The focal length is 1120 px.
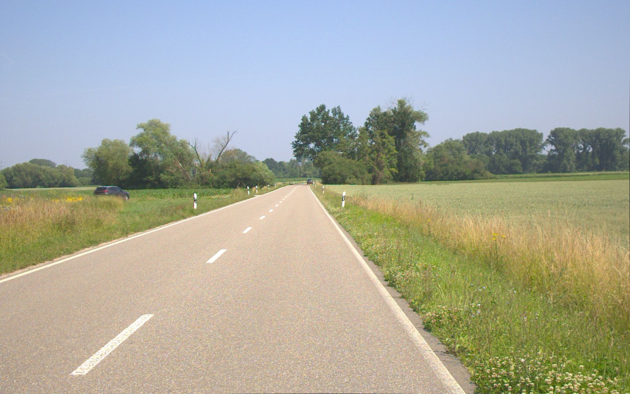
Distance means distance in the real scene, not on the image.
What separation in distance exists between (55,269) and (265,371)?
11.1m

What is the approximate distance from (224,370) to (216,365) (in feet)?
0.59

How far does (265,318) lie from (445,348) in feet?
8.91

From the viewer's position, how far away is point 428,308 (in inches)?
511

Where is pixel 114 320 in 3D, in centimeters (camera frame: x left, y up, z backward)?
(215, -137, -1220)

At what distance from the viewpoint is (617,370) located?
7.56 meters

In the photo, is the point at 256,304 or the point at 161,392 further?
the point at 256,304

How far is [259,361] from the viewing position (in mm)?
9508

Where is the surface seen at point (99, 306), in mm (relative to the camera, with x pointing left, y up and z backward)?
(2593, -1367, -13634)

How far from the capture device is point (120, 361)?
31.0ft

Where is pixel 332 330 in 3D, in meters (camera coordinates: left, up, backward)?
(-0.20, -1.39, -11.40)

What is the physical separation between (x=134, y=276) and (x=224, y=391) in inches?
377

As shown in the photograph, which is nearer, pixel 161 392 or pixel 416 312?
pixel 161 392

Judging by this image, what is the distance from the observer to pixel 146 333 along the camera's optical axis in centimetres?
1117

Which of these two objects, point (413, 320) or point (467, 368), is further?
point (413, 320)

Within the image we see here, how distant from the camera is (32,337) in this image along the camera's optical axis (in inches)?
432

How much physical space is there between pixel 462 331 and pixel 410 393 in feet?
9.43

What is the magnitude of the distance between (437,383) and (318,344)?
211cm

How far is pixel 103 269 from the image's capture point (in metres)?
19.1

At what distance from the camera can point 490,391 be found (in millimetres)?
7813

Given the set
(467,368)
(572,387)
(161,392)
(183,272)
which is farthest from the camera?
(183,272)

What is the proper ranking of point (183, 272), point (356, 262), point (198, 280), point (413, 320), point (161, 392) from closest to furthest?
point (161, 392), point (413, 320), point (198, 280), point (183, 272), point (356, 262)

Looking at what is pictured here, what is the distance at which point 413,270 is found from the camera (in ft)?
56.0
